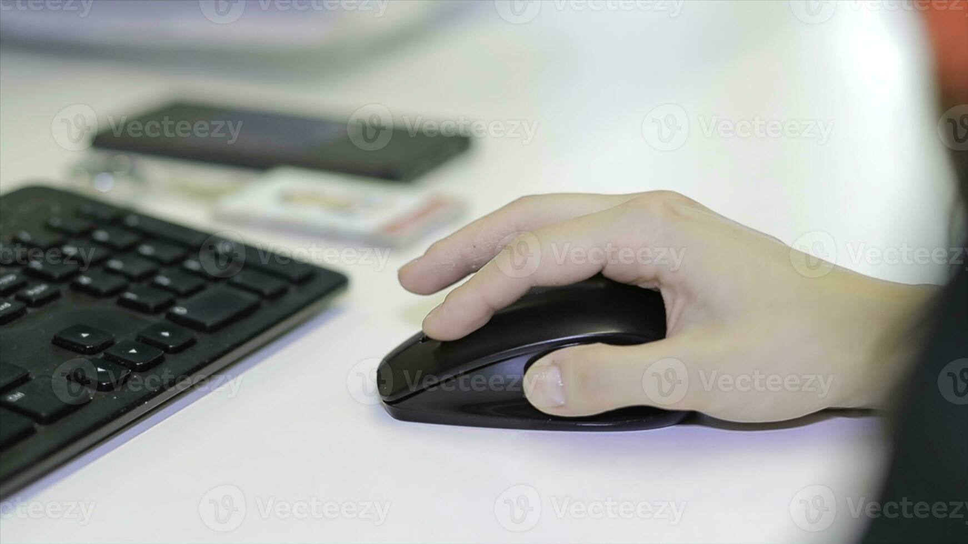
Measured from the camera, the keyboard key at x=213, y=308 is 0.41m away.
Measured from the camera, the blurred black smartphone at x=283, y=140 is 0.58m away.
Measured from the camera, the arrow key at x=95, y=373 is 0.38m away.
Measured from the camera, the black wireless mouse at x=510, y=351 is 0.38m away.
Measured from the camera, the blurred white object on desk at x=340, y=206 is 0.52m away.
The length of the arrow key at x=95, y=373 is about 0.02m.
